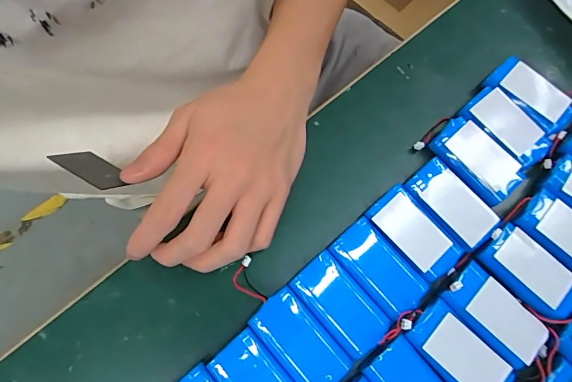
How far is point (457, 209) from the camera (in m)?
0.282
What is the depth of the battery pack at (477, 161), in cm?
30.2
